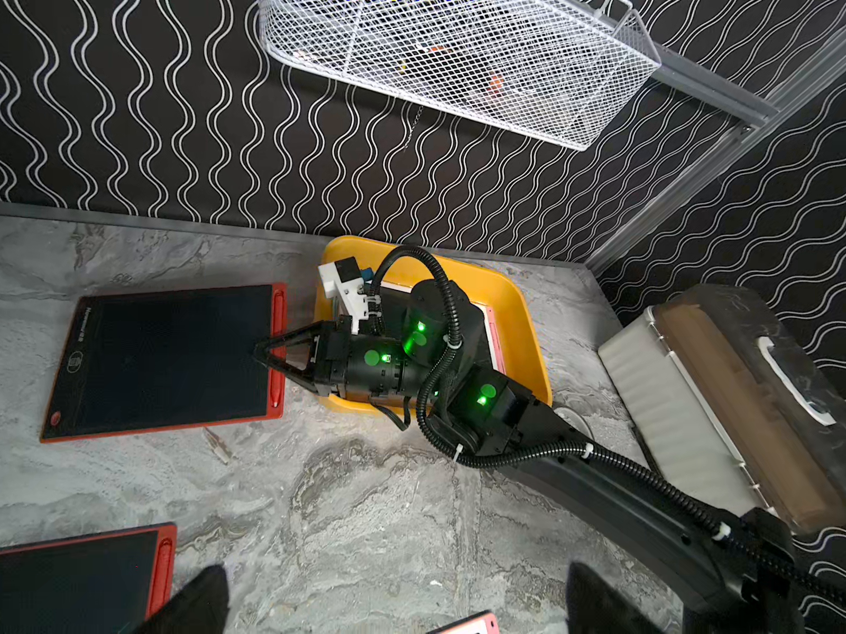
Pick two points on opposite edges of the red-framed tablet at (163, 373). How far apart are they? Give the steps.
Physical span: about 15.0 cm
Endpoints: (158, 293), (167, 429)
Span in pixels = sqrt((167 - 158)^2 + (429 - 293)^2) = 136 px
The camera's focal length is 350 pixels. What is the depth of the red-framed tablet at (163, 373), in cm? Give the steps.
Distance from the camera = focal length * physical span / span in pixels = 350 * 15.0 / 136 = 38.6 cm
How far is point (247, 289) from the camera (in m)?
0.46
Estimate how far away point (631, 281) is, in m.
0.84
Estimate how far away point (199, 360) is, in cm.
40.7
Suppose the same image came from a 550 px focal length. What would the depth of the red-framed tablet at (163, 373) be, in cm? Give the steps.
Distance from the camera = focal length * physical span / span in pixels = 550 * 15.0 / 136 = 60.7 cm
